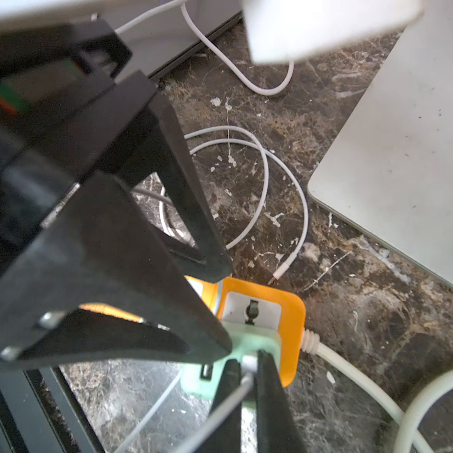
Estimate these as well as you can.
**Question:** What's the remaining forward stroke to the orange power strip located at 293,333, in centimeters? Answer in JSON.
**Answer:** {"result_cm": 4.1}

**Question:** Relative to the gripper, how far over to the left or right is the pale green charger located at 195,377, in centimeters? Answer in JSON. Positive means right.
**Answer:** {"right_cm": -2.2}

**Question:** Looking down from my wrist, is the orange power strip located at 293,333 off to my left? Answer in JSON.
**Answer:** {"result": false}

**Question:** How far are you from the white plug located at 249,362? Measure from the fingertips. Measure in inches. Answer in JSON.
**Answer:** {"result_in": 0.1}

